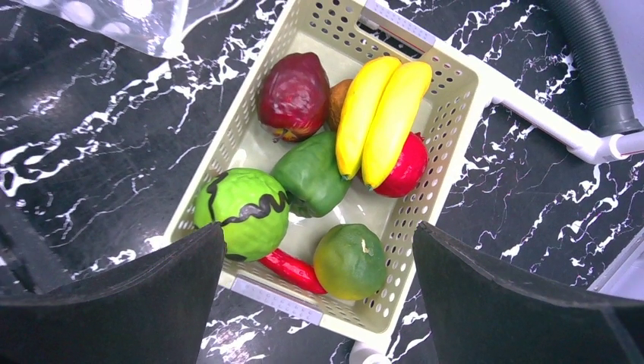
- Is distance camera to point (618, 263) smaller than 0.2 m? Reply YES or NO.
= NO
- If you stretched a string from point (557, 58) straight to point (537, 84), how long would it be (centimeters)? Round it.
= 6
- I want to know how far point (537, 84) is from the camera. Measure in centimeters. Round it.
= 46
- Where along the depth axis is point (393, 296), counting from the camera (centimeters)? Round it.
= 31
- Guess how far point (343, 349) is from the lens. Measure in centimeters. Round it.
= 36
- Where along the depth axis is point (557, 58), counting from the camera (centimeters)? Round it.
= 47
